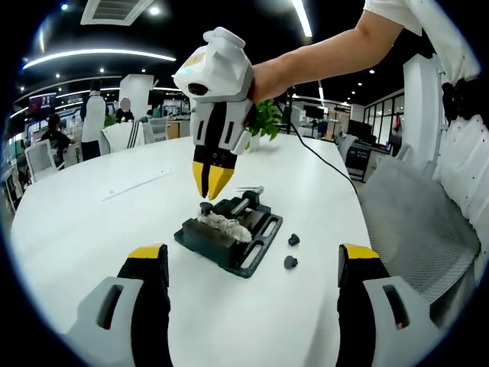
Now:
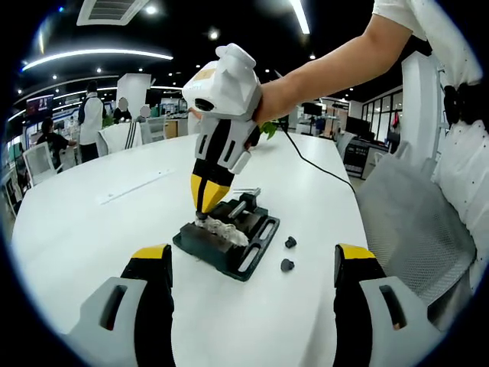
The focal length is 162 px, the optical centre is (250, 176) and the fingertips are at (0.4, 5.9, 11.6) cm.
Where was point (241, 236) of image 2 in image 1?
[244, 232]
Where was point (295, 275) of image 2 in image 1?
[298, 273]
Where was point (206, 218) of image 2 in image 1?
[209, 213]
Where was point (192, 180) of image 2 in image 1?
[194, 167]
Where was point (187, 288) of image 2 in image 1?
[188, 285]
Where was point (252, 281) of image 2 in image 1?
[255, 278]
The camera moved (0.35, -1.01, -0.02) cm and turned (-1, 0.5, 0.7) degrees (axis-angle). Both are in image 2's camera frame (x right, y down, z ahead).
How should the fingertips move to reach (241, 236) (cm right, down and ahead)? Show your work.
Match in image 1: (244, 232)
Lens distortion: small
With the camera's turn undone = (244, 232) rotated by (1, -0.5, -0.7) degrees = (243, 229)
Disparity in y = 229 - 236 = -7 px, too small to triangulate
Estimated depth ≈ 20.6 cm
Right of the camera ≈ -1.3 cm
Down from the camera ≈ 8.0 cm
Offset = (right, down, depth) - fingertips = (-1.3, 8.0, 20.6) - (0.4, 5.9, 11.6) = (-1.7, 2.1, 9.0) cm
Would the fingertips close on that exact spot? no
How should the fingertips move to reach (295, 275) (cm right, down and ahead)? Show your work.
Match in image 1: (298, 273)
Lens distortion: too large to triangulate
Estimated depth ≈ 19.0 cm
Right of the camera ≈ 6.3 cm
Down from the camera ≈ 13.9 cm
Offset = (right, down, depth) - fingertips = (6.3, 13.9, 19.0) - (0.4, 5.9, 11.6) = (5.9, 8.0, 7.4) cm
Would the fingertips close on that exact spot? no
